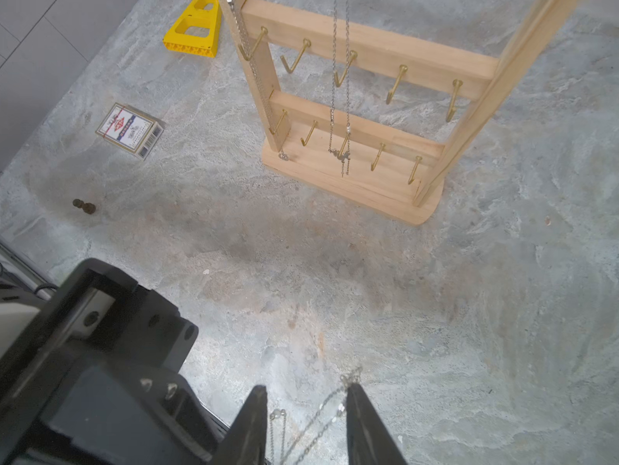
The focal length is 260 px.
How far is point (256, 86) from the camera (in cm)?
27.5
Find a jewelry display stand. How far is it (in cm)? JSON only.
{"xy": [400, 167], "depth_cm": 35.7}
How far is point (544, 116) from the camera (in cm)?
36.3
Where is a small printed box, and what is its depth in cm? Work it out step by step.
Pixel: (129, 128)
Edges: (106, 116), (155, 143)
Apparent size = √((155 − 106)² + (143 − 116)²) = 56 px
Physical size ≈ 9.4 cm
Distance = focal length × physical size / apparent size = 260 × 9.4 / 56 = 43.6 cm
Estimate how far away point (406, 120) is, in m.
0.39
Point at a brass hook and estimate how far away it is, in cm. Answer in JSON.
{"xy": [307, 42], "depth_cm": 21.0}
